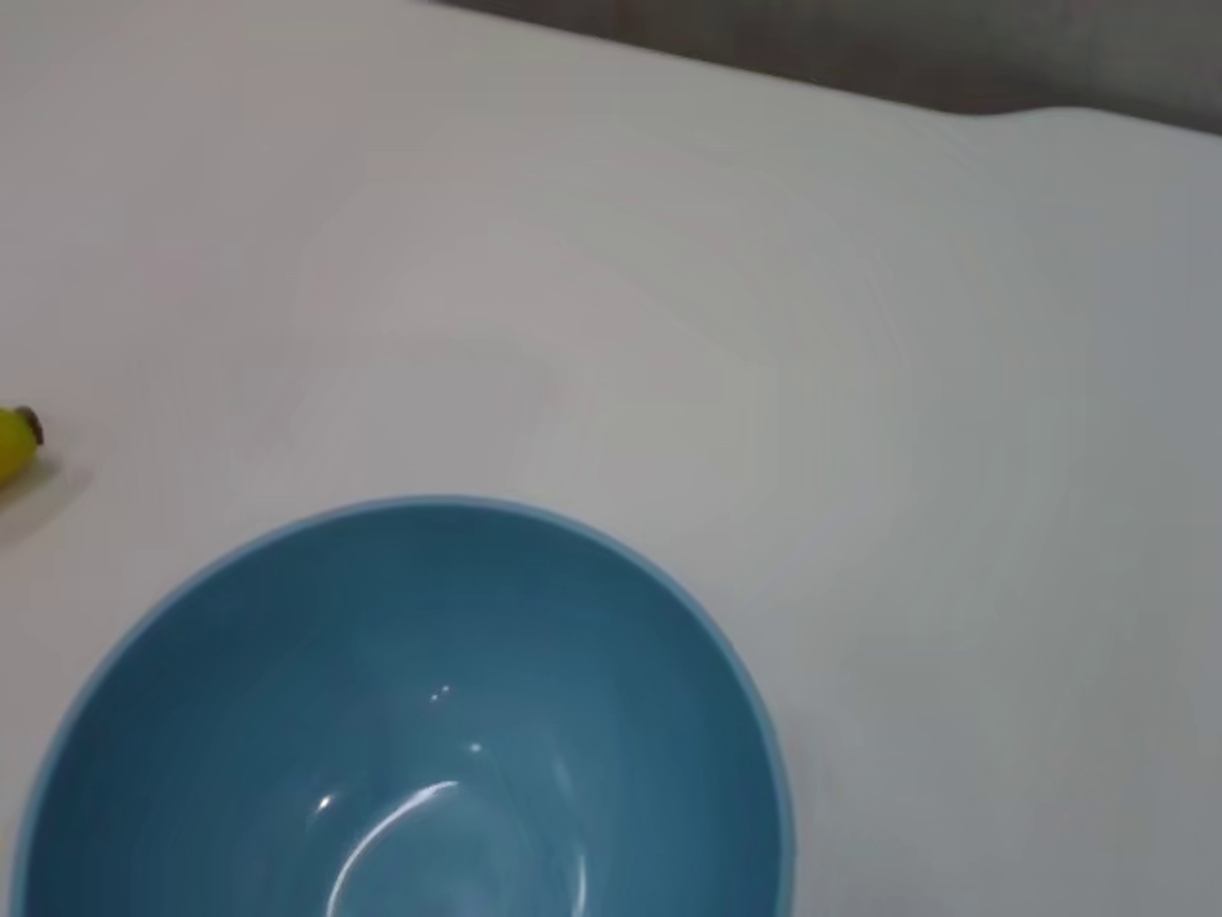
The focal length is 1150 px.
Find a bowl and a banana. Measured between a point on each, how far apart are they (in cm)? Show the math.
Bowl: at (417, 707), depth ≈ 29.8 cm
Banana: at (20, 425), depth ≈ 34.0 cm
Difference across the image ≈ 14.3 cm
Depth difference = 34.0 - 29.8 = 4.2 cm
Distance = √(difference across the image² + depth difference²) = √(14.3² + 4.2²) = 14.9 cm
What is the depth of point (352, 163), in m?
0.45
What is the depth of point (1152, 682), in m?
0.32
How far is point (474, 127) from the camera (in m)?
0.47
